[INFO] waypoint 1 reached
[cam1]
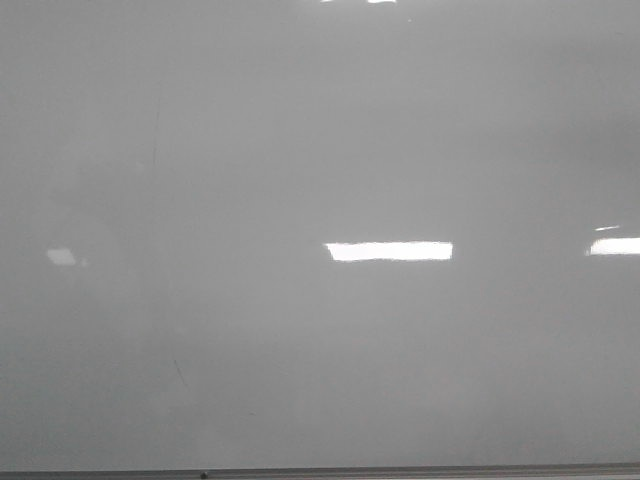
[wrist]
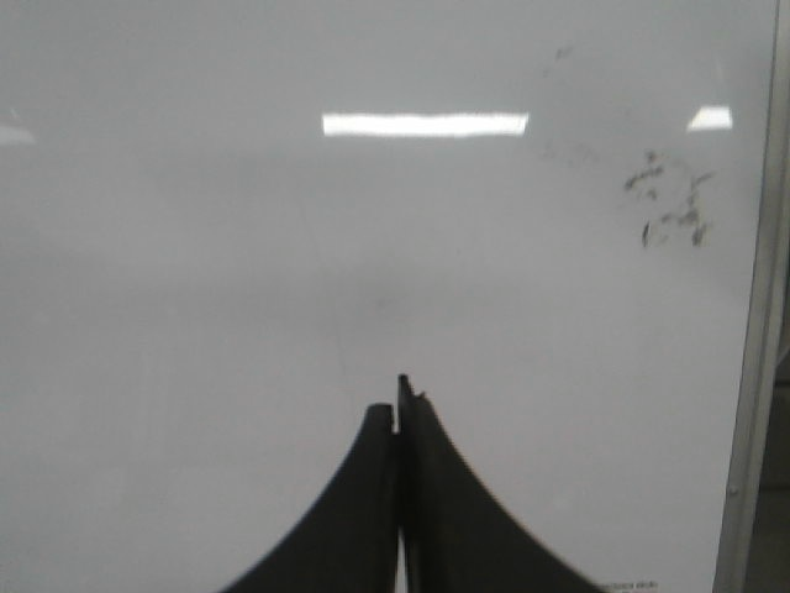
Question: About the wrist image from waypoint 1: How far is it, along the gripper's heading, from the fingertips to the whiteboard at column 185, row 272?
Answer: Looks like 231 millimeters.

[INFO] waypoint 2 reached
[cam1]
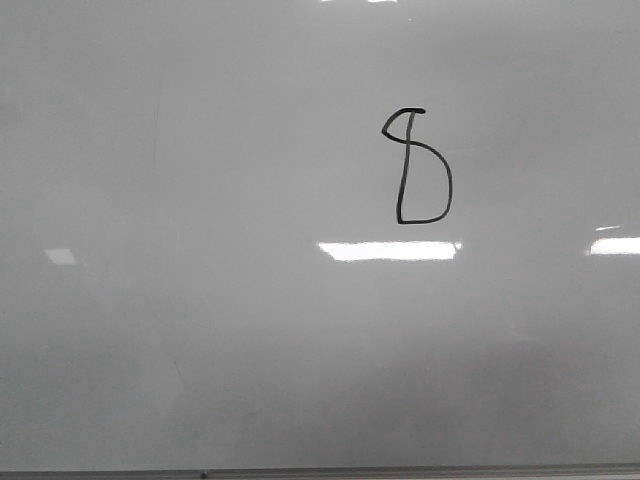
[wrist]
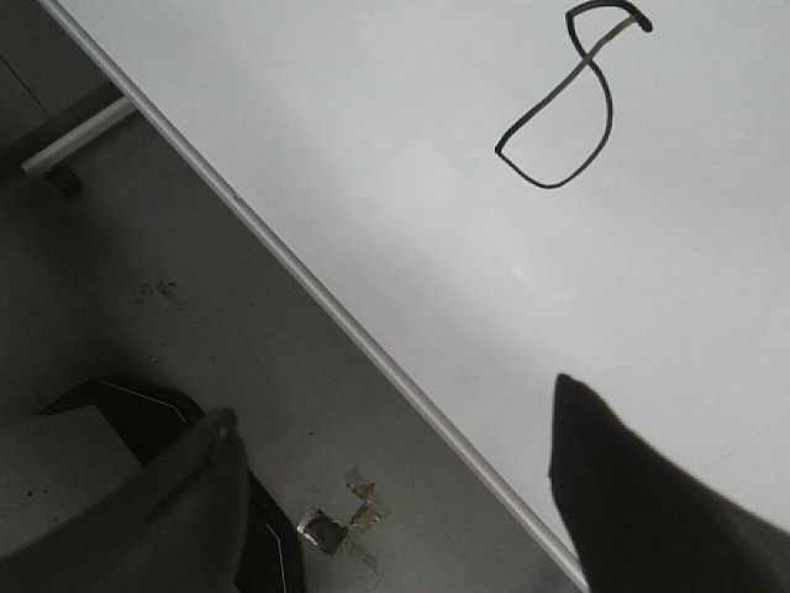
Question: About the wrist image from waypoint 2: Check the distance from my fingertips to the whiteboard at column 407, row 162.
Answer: About 277 millimeters straight-line.

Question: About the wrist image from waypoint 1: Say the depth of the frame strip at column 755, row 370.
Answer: The camera is 361 millimeters from the frame strip at column 755, row 370.

